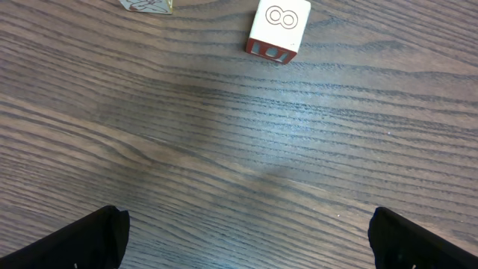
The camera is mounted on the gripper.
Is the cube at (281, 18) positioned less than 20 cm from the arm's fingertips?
yep
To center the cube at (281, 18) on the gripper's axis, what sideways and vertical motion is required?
2.4 cm right, 7.2 cm up
